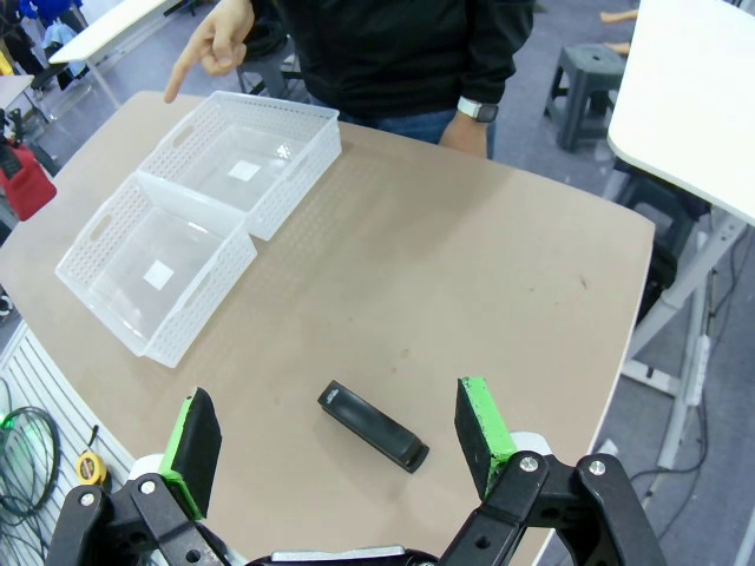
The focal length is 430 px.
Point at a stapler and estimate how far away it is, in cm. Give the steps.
Position in the image: (372, 428)
Edge pixels: (324, 389), (422, 461)
Span in the image = sqrt((422 - 324)^2 + (461 - 389)^2) = 122 px
Physical span ≈ 11.9 cm
Distance from the camera = focal length * physical span / span in the image = 430 * 11.9 / 122 = 41.9 cm
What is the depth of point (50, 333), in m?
0.573
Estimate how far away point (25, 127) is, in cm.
287.1
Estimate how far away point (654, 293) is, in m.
1.244
